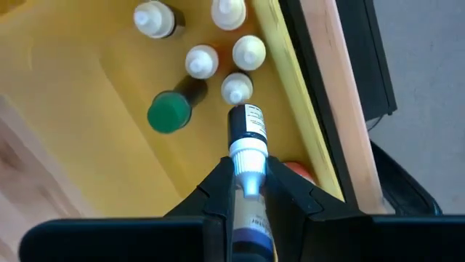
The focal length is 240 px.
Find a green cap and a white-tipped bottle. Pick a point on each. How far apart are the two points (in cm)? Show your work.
Green cap: pixel (170, 110), depth ≈ 10.6 cm
White-tipped bottle: pixel (229, 17), depth ≈ 11.1 cm
Gap in the image plane ≈ 5.2 cm
Depth gap = 11.1 - 10.6 = 0.5 cm
Straight-line distance = sqrt(gap in the image plane^2 + depth gap^2) = sqrt(5.2^2 + 0.5^2) = 5.2 cm
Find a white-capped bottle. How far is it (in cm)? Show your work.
Pixel: (202, 62)
Edge pixels: (201, 44), (201, 78)
Size in pixels = 78 - 44 = 34 px
Real size ≈ 1.8 cm
Depth = focal length * real size / size in pixels = 240 * 1.8 / 34 = 12.7 cm
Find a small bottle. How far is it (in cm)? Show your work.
Pixel: (249, 50)
Edge pixels: (249, 35), (249, 70)
Size in pixels = 70 - 35 = 35 px
Real size ≈ 1.7 cm
Depth = focal length * real size / size in pixels = 240 * 1.7 / 35 = 11.7 cm
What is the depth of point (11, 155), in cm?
20.0
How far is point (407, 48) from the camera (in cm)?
90.3
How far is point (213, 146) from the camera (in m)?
0.185
